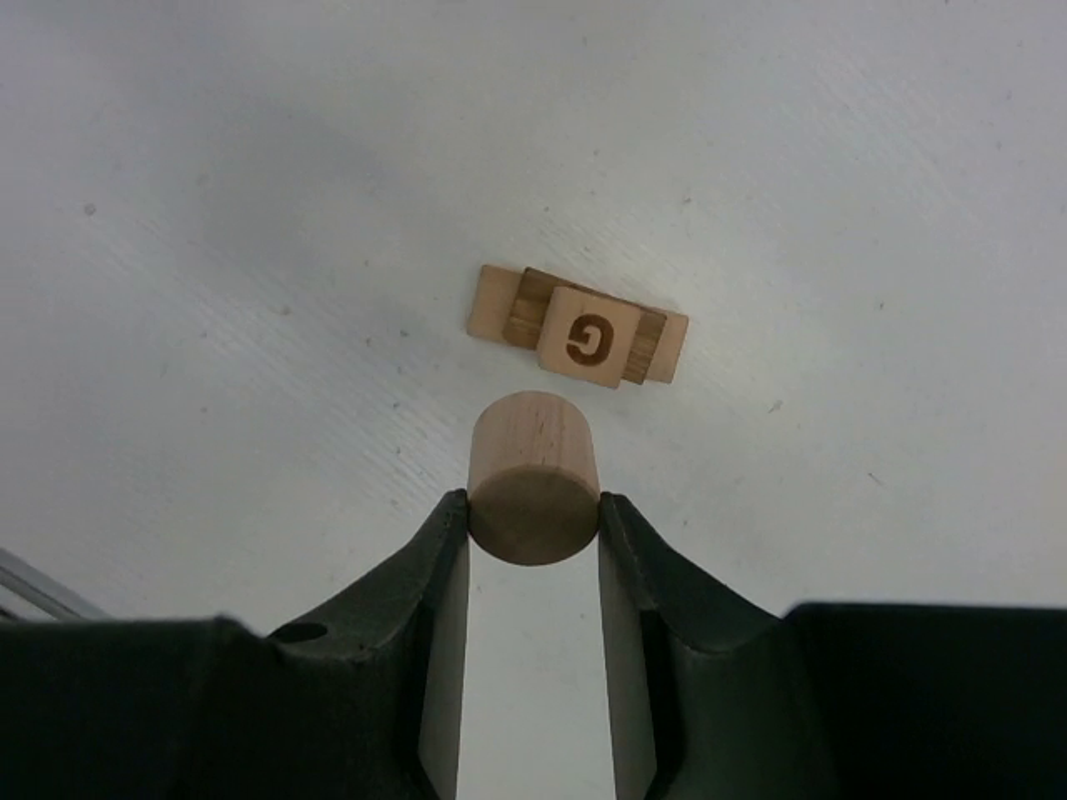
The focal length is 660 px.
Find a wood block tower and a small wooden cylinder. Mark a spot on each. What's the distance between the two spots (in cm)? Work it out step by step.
Wood block tower: at (579, 327), depth ≈ 23.0 cm
Small wooden cylinder: at (530, 472), depth ≈ 13.2 cm
Offset across the image ≈ 4.4 cm
Depth offset = 23.0 − 13.2 = 9.8 cm
Straight-line distance = √(offset across the image² + depth offset²) = √(4.4² + 9.8²) = 10.7 cm
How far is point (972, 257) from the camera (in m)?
0.284
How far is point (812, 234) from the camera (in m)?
0.279
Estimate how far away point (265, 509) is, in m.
0.289
